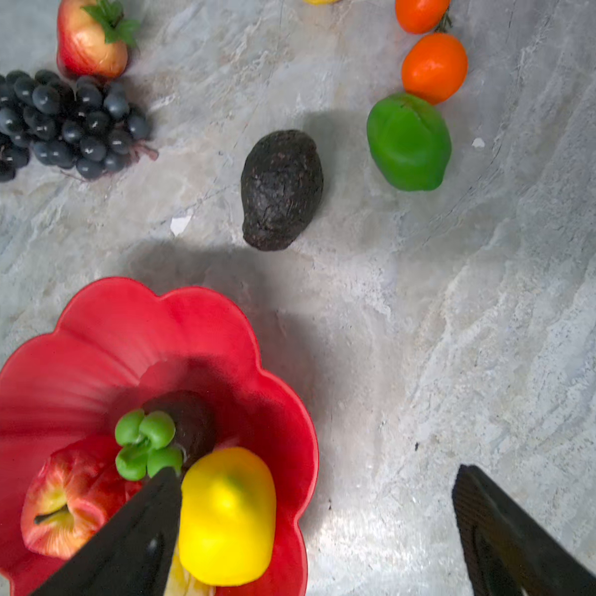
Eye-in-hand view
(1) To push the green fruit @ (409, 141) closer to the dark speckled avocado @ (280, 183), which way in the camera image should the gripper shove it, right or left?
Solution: Left
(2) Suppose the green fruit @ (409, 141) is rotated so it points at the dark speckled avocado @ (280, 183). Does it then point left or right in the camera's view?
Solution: Left
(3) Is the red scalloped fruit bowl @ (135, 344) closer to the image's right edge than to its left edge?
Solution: No
